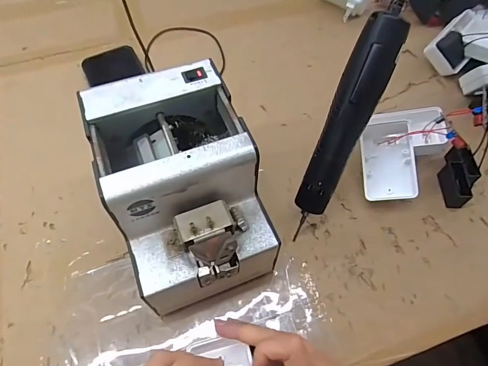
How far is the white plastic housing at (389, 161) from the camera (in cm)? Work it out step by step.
Opposite edges: (389, 121), (389, 200)
Physical span ≈ 9.1 cm
Span in pixels = 200 − 121 = 79 px
Focal length ≈ 360 px
Distance = focal length × physical span ÷ span in pixels = 360 × 9.1 ÷ 79 = 41.5 cm
